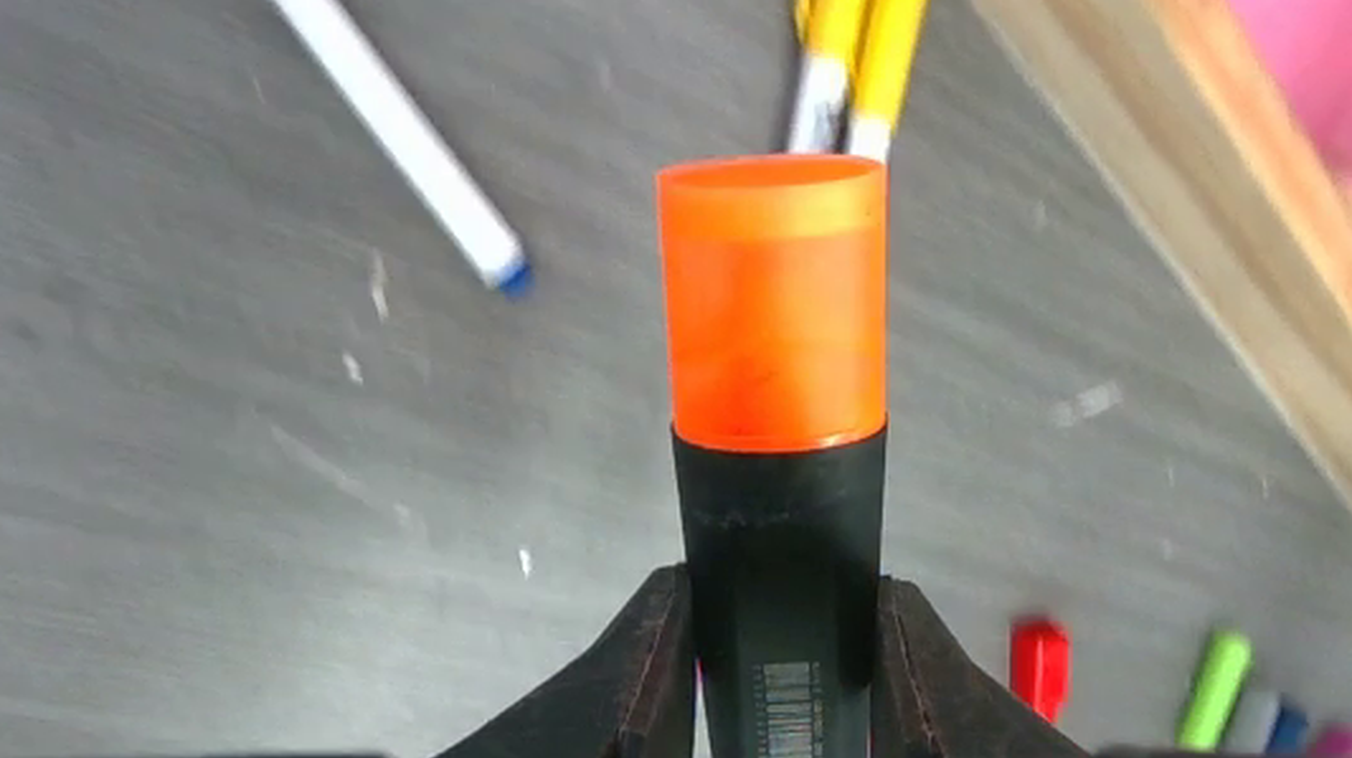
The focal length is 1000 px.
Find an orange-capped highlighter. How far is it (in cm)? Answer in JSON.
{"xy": [769, 239], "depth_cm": 10.7}
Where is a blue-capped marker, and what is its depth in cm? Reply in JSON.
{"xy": [414, 160], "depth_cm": 18.8}
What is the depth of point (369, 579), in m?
0.21
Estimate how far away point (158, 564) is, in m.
0.19
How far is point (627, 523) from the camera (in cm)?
23.1
